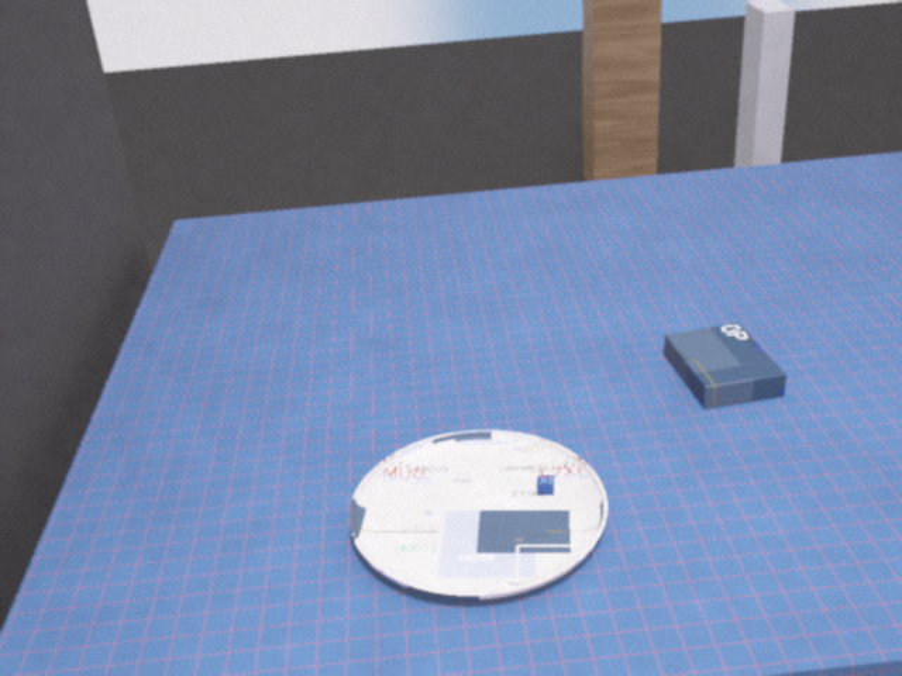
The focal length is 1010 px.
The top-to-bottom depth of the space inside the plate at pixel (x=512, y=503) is 0.4 inches.
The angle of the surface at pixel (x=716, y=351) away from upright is 90 deg.
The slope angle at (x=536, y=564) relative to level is 0 deg.
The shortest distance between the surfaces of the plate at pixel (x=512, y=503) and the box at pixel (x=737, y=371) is 4.5 inches.
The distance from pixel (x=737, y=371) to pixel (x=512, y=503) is 7.9 inches.
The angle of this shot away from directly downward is 61 deg.
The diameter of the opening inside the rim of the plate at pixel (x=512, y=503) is 6.0 inches.
